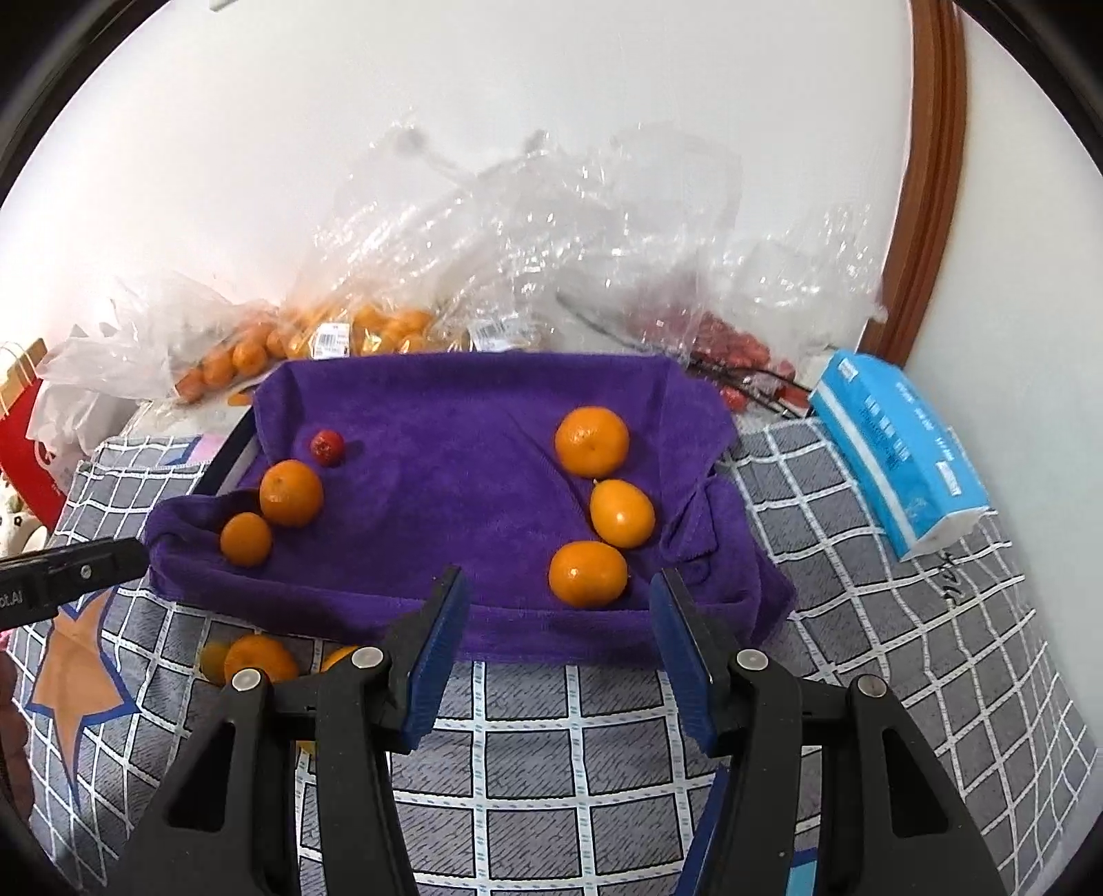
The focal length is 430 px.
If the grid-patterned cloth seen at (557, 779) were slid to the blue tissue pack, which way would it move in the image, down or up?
up
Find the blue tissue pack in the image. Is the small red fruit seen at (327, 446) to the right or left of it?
left
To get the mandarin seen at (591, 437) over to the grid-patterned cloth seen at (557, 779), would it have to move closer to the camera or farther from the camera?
closer
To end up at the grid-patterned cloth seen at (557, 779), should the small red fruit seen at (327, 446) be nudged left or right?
right
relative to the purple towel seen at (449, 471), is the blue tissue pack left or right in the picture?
right
